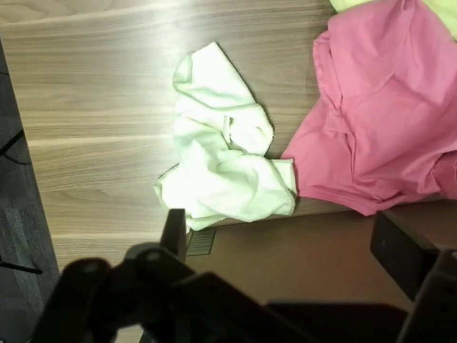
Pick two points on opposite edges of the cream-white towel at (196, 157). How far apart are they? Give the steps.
Real size: about 19.3 cm
Edge pixels: (157, 180), (267, 118)
Size in pixels = sqrt((267 - 157)^2 + (180 - 118)^2) = 126 px
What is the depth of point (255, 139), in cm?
48.2
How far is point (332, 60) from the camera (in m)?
0.44
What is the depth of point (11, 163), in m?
1.42
